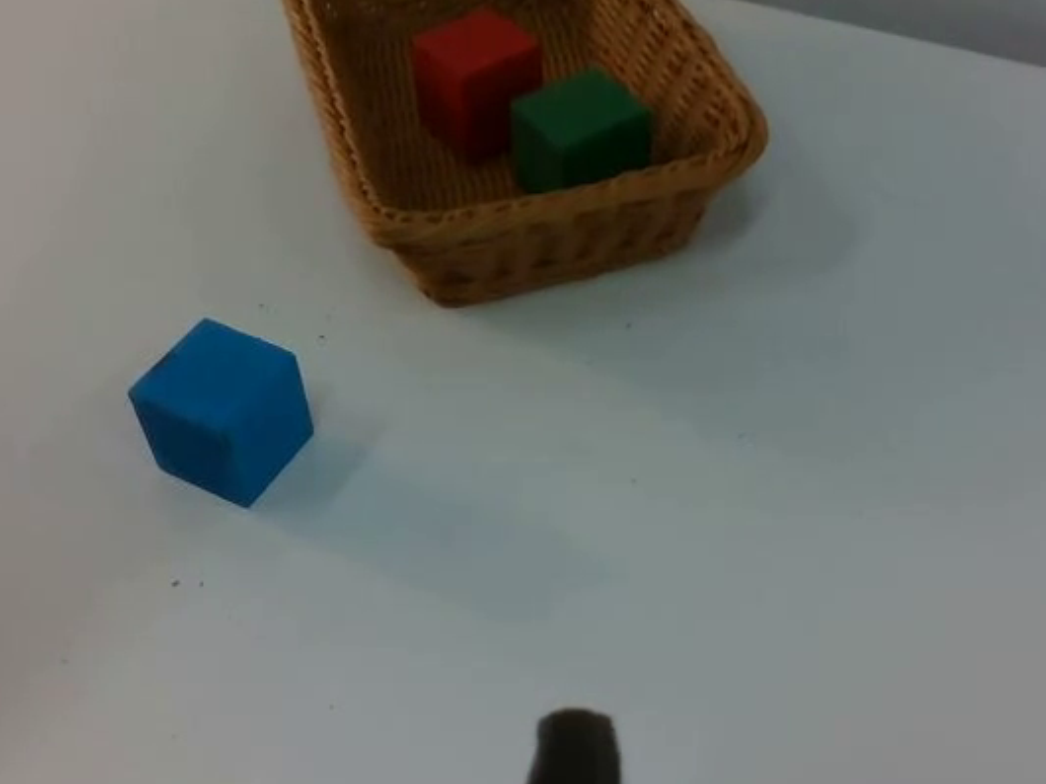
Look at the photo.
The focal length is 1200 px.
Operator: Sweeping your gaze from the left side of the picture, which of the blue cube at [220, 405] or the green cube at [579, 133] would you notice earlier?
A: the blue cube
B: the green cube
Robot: A
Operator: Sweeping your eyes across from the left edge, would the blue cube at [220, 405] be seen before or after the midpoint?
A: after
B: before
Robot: B
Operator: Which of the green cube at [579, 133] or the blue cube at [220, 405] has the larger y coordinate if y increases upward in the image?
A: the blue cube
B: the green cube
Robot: B
